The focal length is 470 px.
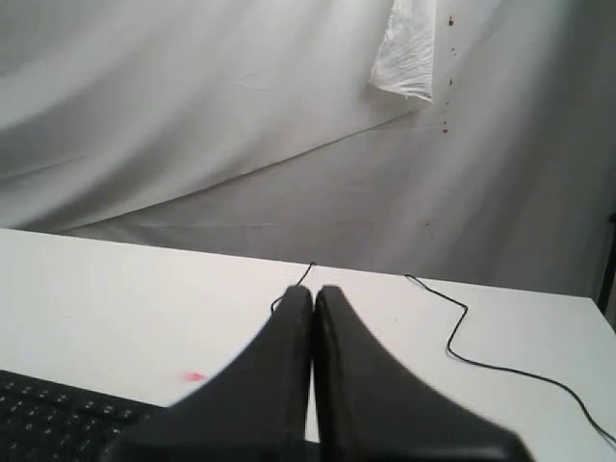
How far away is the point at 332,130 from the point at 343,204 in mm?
217

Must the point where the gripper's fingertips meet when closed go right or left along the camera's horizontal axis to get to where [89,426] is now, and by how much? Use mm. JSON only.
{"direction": "left", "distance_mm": 182}

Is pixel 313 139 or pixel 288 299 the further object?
pixel 313 139

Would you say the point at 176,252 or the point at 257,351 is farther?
the point at 176,252

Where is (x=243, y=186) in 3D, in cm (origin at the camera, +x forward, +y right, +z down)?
(129.7, -17.7, -6.9)

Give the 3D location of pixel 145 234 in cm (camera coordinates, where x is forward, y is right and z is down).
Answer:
(138.8, -47.2, 6.7)

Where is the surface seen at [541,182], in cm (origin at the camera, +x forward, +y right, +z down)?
(118.6, 58.0, -7.2)

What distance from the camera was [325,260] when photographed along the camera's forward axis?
136.9cm

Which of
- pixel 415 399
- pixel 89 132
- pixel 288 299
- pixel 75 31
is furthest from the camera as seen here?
pixel 89 132

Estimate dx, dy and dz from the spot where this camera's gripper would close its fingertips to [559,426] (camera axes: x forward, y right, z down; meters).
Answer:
(0.336, 0.238, 0.172)

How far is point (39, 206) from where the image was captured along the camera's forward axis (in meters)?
1.315

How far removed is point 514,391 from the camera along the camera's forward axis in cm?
50.1

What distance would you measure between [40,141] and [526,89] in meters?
1.213

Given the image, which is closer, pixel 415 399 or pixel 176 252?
pixel 415 399

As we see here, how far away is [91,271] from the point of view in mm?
708

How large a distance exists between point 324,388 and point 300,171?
46.32 inches

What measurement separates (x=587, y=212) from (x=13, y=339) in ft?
4.023

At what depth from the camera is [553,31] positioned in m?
1.048

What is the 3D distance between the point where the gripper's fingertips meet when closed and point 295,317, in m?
0.028

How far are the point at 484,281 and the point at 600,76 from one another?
57.8 centimetres

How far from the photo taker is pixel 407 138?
1183 mm

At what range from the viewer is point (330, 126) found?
1167 millimetres

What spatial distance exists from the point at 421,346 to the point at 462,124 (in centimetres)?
73.1

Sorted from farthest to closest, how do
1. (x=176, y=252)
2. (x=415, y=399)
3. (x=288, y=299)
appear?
(x=176, y=252), (x=288, y=299), (x=415, y=399)

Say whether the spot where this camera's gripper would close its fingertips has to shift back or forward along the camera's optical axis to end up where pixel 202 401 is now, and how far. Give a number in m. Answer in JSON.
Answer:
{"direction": "back", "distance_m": 0.056}

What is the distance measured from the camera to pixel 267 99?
115.6cm

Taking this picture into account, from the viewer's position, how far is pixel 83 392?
0.433 metres
